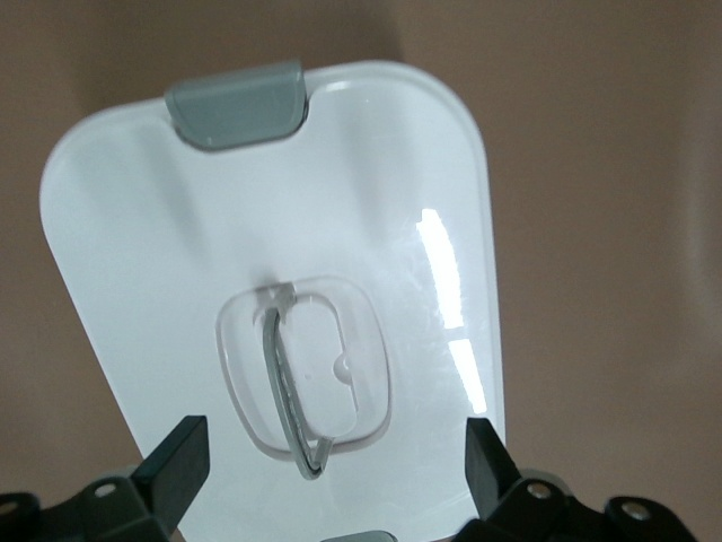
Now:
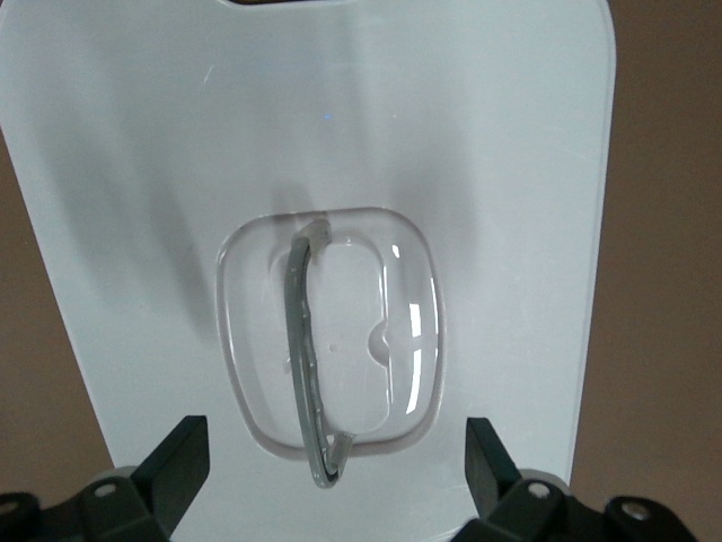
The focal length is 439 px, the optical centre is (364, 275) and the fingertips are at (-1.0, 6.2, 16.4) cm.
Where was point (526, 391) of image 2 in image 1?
[456, 392]
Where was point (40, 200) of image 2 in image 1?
[77, 283]
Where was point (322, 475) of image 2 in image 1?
[307, 471]
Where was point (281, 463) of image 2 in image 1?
[278, 464]
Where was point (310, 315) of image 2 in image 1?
[286, 356]
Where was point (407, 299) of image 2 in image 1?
[359, 336]
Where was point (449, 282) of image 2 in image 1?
[387, 321]
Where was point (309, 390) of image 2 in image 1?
[289, 411]
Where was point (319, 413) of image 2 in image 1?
[300, 426]
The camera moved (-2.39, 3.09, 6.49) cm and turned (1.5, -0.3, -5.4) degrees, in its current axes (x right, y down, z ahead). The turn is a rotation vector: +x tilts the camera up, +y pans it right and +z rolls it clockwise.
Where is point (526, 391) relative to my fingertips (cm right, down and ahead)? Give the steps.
In image 1: (456, 392)
Lens distortion: small
With the camera's turn undone = (456, 392) rotated by (-1.5, 0.3, 5.4) degrees = (447, 413)
Shift in x = 447 - 526 = -79 px
Pixels from centre = 447 - 364 = 83 px
Depth = (focal length · move right - pixels from centre · move ahead) / shift = (439 · (-2.39) - 83 · 6.49) / (-79) = (-1049.21 - 538.67) / (-79) = -1587.88 / (-79) = 20.1 cm
Right of the camera = (x - centre x) · depth / focal length = (526 - 364) · 20.1 / 439 = 7.4 cm
Down from the camera = (y - centre y) · depth / focal length = (391 - 275) · 20.1 / 439 = 5.3 cm
Offset = (right, down, depth) - fingertips = (7.4, 5.3, 20.1) - (-1.0, 6.2, 16.4) = (8.4, -0.9, 3.7) cm
Would the fingertips close on that exact spot? no
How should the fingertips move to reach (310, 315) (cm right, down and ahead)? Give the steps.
In image 1: (286, 356)
Lens distortion: small
With the camera's turn undone = (286, 356) rotated by (-1.5, 0.3, 5.4) degrees = (280, 360)
Shift in y = 360 - 315 = 45 px
Pixels from centre = 360 - 275 = 85 px
Depth = (focal length · move down - pixels from centre · move ahead) / shift = (439 · 3.09 - 85 · 6.49) / 45 = (1356.51 - 551.65) / 45 = 804.86 / 45 = 17.9 cm
Right of the camera = (x - centre x) · depth / focal length = (310 - 364) · 17.9 / 439 = -2.2 cm
Down from the camera = (y - centre y) · depth / focal length = (315 - 275) · 17.9 / 439 = 1.6 cm
Offset = (right, down, depth) - fingertips = (-2.2, 1.6, 17.9) - (-1.0, 6.2, 16.4) = (-1.2, -4.6, 1.5) cm
Would the fingertips close on that exact spot? no
